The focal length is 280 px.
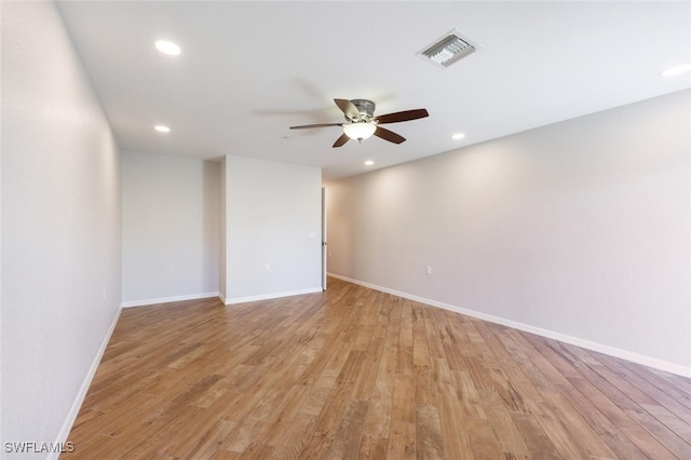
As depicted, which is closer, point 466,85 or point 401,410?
point 401,410

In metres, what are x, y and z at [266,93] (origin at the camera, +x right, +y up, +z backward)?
(-0.73, 1.25, -2.57)

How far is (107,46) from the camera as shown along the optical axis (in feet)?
6.31

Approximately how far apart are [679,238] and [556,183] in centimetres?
116

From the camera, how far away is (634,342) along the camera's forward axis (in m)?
2.84

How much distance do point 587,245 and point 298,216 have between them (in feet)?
14.3

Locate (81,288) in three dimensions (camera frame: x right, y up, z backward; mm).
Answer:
(-1959, -437, -2088)

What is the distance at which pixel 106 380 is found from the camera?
2.38m

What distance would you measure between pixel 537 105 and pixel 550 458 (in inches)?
118

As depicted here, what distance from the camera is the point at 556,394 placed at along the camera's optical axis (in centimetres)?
227

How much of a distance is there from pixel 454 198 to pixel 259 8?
3782 millimetres

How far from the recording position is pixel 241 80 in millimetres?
2355

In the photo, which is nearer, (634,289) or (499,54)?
(499,54)

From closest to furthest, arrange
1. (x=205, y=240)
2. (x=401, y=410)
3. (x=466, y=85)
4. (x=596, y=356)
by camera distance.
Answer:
(x=401, y=410) < (x=466, y=85) < (x=596, y=356) < (x=205, y=240)

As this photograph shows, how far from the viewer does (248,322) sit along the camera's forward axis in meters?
3.90

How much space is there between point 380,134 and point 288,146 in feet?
5.71

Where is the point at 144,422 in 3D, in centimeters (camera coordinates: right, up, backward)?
(-135, -129, -189)

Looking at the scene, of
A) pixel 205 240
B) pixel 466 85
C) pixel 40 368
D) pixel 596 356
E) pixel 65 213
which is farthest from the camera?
pixel 205 240

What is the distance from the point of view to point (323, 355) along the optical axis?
2.92 m

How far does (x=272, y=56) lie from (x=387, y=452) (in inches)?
107

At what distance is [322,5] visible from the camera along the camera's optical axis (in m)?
1.58

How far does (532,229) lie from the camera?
361 centimetres

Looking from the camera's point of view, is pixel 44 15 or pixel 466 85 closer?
pixel 44 15
